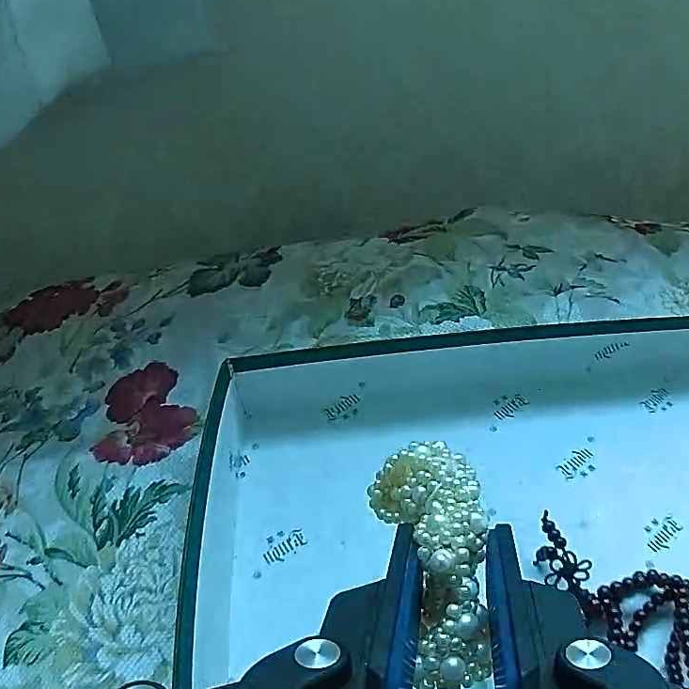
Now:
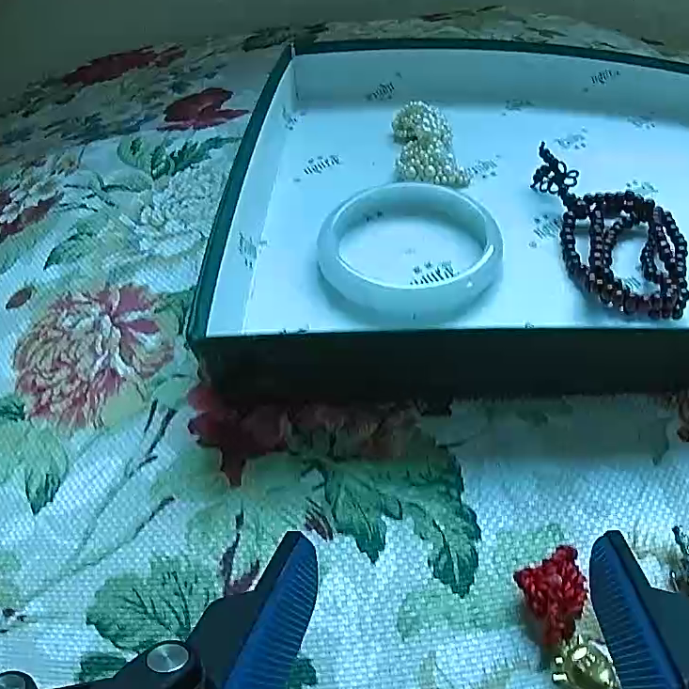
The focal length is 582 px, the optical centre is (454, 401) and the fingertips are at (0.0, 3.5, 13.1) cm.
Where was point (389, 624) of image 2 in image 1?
out of view
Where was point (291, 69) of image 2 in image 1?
[233, 389]
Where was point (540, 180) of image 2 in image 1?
[544, 572]
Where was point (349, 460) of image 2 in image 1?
out of view
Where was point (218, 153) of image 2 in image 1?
[165, 512]
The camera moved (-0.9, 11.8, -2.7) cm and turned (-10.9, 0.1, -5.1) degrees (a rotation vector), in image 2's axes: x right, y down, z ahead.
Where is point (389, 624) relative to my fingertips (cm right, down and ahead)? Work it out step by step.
In image 1: out of view, so can't triangulate
Depth by eye ≈ 14.2 cm
Right of the camera ≈ -1.7 cm
Down from the camera ≈ 5.8 cm
Offset = (right, down, depth) - fingertips = (-1.7, 5.8, 14.2) - (0.0, 3.5, 13.1) = (-1.7, 2.3, 1.1) cm
If I closed now, would that point be between the fingertips? no
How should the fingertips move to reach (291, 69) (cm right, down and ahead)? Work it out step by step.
In image 1: (233, 389)
Lens distortion: too large to triangulate
Depth by eye ≈ 26.2 cm
Right of the camera ≈ -8.6 cm
Down from the camera ≈ -17.6 cm
Offset = (right, down, depth) - fingertips = (-8.6, -17.6, 26.2) - (0.0, 3.5, 13.1) = (-8.6, -21.1, 13.1) cm
If I closed now, would that point be between the fingertips? no
